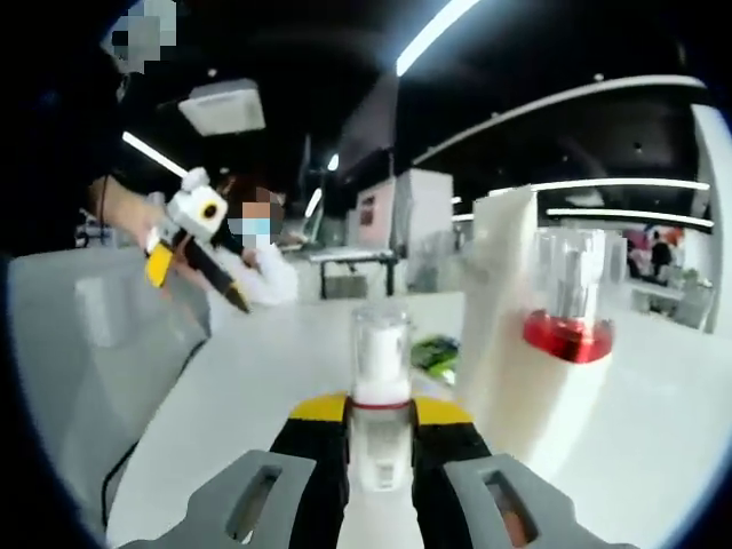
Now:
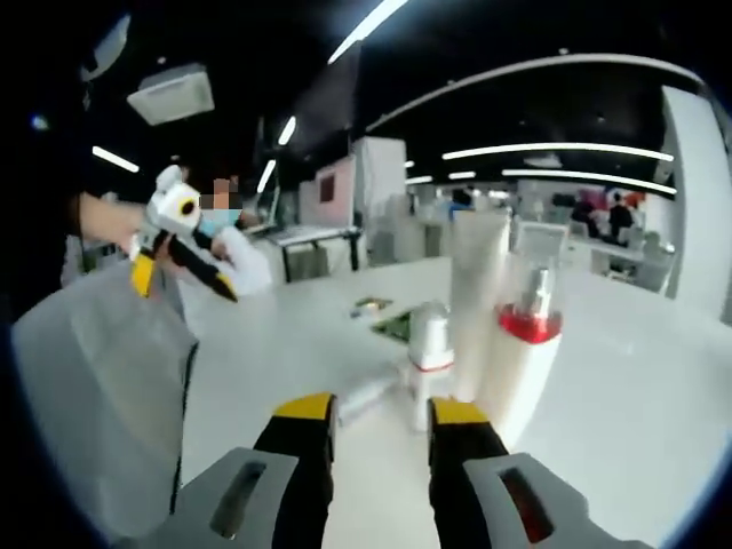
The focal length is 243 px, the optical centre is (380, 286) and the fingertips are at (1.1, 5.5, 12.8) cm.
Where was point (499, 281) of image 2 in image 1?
[522, 279]
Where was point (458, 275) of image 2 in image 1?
[472, 277]
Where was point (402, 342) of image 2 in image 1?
[421, 369]
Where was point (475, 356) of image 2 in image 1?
[495, 381]
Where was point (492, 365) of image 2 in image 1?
[516, 393]
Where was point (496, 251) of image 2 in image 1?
[519, 238]
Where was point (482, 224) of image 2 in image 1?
[499, 206]
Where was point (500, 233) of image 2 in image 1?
[523, 215]
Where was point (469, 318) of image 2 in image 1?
[486, 331]
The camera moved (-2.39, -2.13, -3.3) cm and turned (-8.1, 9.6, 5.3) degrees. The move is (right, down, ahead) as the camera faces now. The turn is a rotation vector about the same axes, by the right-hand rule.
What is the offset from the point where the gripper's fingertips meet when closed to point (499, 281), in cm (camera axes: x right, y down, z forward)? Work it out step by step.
Match in image 1: (522, 279)
Lens distortion: significant, but it mostly cancels in the depth
Without the rotation = (522, 279) rotated by (8.1, -9.6, -5.3) degrees = (471, 236)
Disparity in y = 236 − 281 = -45 px
Pixels from centre = 236 − 286 = -50 px
Depth = (focal length × move down − pixels from centre × move ahead) / disparity = (243 × (-2.13) − (-50) × (-3.3)) / (-45) = (-517.59 − 165) / (-45) = -682.59 / (-45) = 15.2 cm
Right of the camera ≈ 8.1 cm
Down from the camera ≈ -0.3 cm
Offset = (right, down, depth) − fingertips = (8.1, -0.3, 15.2) − (1.1, 5.5, 12.8) = (7.0, -5.8, 2.4) cm
Is that point where the fingertips would close? no
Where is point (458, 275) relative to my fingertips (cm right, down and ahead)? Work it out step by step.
Match in image 1: (472, 277)
Lens distortion: small
Without the rotation = (472, 277) rotated by (8.1, -9.6, -5.3) degrees = (426, 237)
Disparity in y = 237 − 275 = -38 px
Pixels from centre = 237 − 286 = -49 px
Depth = (focal length × move down − pixels from centre × move ahead) / disparity = (243 × (-2.13) − (-49) × (-3.3)) / (-38) = (-517.59 − 161.7) / (-38) = -679.29 / (-38) = 17.9 cm
Right of the camera ≈ 5.9 cm
Down from the camera ≈ -0.8 cm
Offset = (right, down, depth) − fingertips = (5.9, -0.8, 17.9) − (1.1, 5.5, 12.8) = (4.8, -6.3, 5.1) cm
Is that point where the fingertips would close? no
